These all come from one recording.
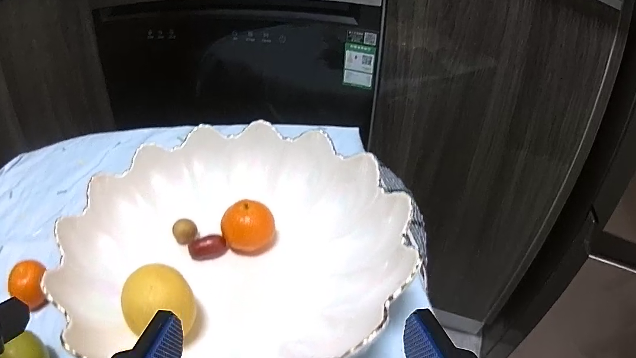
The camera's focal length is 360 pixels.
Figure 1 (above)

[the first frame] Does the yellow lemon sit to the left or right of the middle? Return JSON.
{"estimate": "left"}
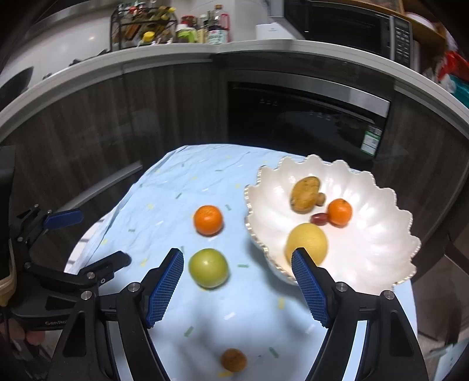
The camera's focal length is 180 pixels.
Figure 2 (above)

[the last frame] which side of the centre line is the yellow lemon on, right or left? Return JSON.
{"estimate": "right"}
